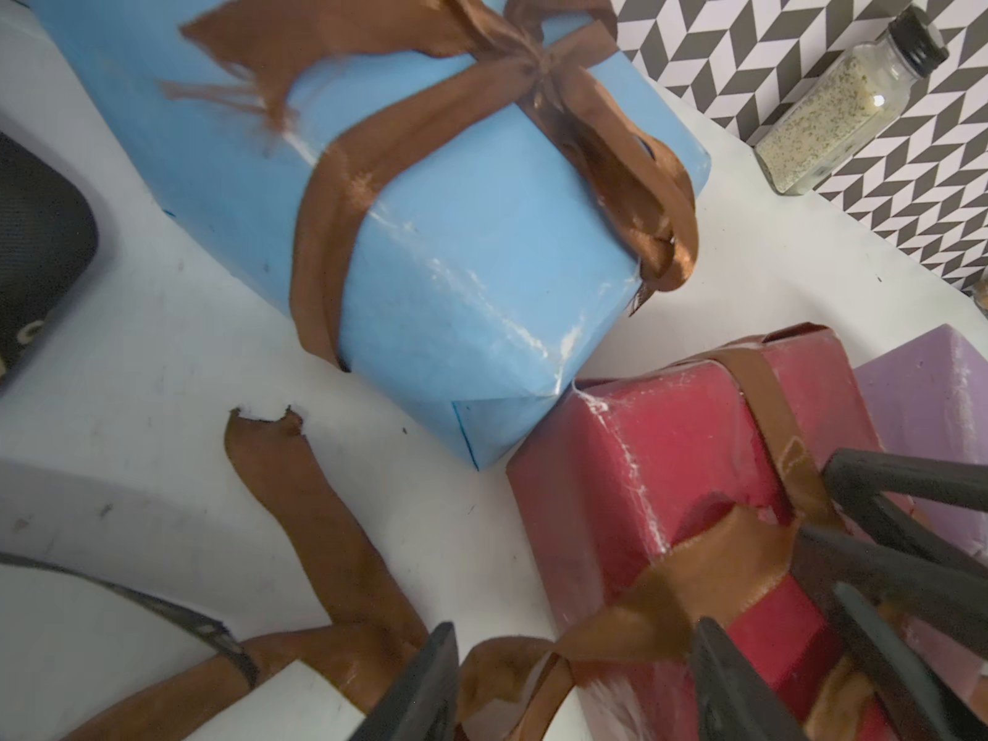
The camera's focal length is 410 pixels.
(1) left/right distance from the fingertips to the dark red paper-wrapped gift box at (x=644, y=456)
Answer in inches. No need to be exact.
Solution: right by 1 inch
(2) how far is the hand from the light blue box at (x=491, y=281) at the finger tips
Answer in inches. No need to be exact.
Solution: about 3 inches
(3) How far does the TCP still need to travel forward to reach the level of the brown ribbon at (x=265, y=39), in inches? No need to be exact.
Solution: about 2 inches
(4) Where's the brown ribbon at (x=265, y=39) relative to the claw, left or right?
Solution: left
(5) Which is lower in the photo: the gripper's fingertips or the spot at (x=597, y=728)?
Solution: the spot at (x=597, y=728)
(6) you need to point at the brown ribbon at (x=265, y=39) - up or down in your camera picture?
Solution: up
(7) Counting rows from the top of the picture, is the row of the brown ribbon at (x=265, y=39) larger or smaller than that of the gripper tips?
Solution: smaller
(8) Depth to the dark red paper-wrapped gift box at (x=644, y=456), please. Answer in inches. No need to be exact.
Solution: about 5 inches
